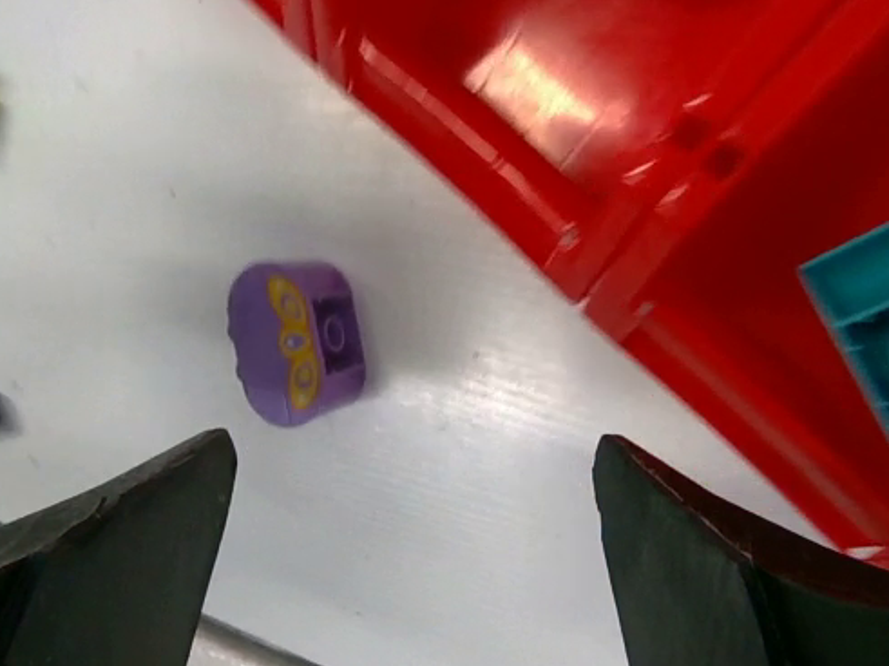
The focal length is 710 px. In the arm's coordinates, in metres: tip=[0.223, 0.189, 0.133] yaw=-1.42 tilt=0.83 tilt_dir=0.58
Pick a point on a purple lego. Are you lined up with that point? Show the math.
Purple lego: at (296, 333)
Going straight down, the gripper lands at: (564, 371)
Gap right in the picture ≈ -0.090 m
Gap up in the picture ≈ 0.014 m
Picture right, in the arm's axes = (cos(yaw), sin(yaw)) = (cos(-1.42), sin(-1.42)) = (0.150, -0.989)
Picture up, in the arm's axes = (-sin(yaw), cos(yaw)) = (0.989, 0.150)
Move = gap right × picture right + gap up × picture up = -0.090 × (0.150, -0.989) + 0.014 × (0.989, 0.150) = (0.000, 0.091) m
Goal = tip + move = (0.223, 0.189) + (0.000, 0.091) = (0.223, 0.280) m
Distance to move = √(0.000² + 0.091²) = 0.091 m
Lined up (within 0.02 m)? 0.091 ≥ 0.02, so no
